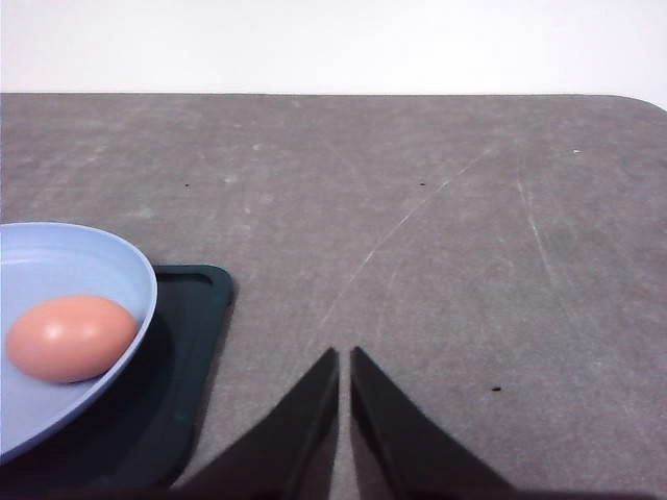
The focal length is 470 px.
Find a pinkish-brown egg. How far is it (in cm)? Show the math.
Location: (68, 339)
Opposite edges: (62, 296), (80, 379)
Apparent span = √((80 - 62)² + (379 - 296)²) = 85 px
Physical span ≈ 4.4 cm
Depth = focal length × physical span / apparent span = 470 × 4.4 / 85 = 24.3 cm
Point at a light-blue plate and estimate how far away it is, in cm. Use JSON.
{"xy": [49, 259], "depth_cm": 32.2}
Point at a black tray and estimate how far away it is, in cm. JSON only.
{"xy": [130, 442], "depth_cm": 22.5}
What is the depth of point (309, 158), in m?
0.51
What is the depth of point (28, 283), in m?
0.31
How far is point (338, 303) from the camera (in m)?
0.32
